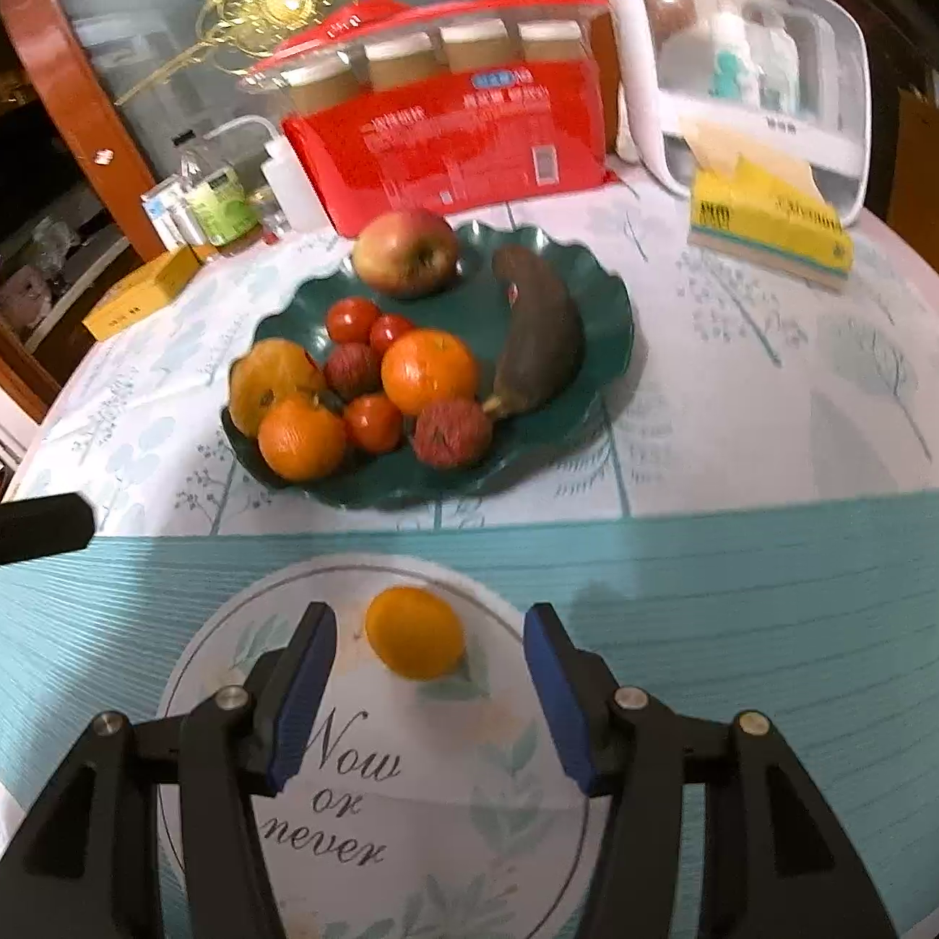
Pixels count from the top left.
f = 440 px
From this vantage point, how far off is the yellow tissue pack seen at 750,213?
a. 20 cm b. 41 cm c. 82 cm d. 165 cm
a. 20 cm
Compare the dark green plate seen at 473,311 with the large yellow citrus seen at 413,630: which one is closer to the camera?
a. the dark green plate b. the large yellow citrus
b. the large yellow citrus
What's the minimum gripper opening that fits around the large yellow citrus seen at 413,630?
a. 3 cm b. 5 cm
a. 3 cm
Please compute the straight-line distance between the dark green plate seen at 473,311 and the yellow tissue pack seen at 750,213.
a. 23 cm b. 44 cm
a. 23 cm
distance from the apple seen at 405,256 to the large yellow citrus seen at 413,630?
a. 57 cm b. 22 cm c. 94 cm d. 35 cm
b. 22 cm
